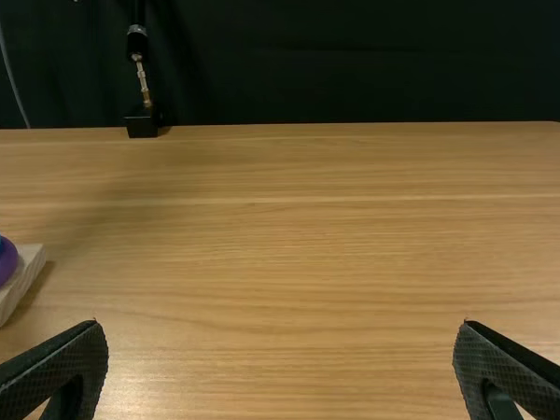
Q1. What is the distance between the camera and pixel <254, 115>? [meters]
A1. Pixel <254, 115> appears at a camera distance of 0.701 meters.

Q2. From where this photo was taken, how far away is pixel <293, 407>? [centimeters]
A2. In camera coordinates, pixel <293, 407> has a depth of 22.5 centimeters.

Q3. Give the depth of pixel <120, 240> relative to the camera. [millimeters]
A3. Seen from the camera, pixel <120, 240> lies at a depth of 365 millimeters.

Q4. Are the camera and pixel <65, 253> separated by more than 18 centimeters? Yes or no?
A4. Yes.

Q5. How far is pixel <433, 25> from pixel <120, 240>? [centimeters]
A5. The estimated distance from pixel <120, 240> to pixel <433, 25> is 59.2 centimeters.

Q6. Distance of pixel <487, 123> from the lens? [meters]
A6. Looking through the camera, pixel <487, 123> is about 0.598 meters away.

